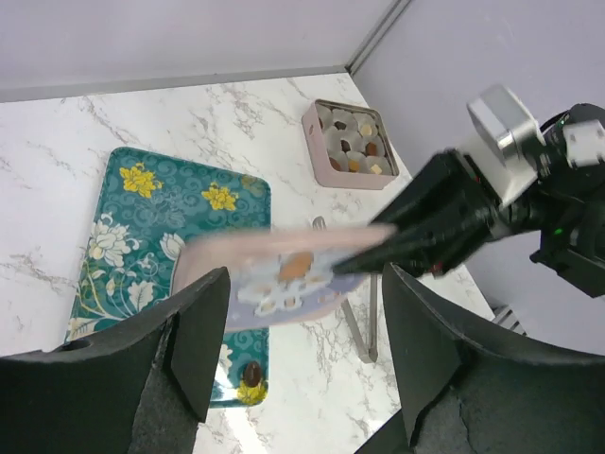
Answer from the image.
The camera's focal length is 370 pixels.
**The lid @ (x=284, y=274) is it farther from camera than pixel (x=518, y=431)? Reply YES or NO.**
YES

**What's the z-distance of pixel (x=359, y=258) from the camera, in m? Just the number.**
0.291

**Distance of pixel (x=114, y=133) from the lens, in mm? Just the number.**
595

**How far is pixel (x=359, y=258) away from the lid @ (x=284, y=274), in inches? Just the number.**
2.4

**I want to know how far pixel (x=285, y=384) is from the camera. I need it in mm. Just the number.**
562

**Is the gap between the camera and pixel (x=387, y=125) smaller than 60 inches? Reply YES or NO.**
YES

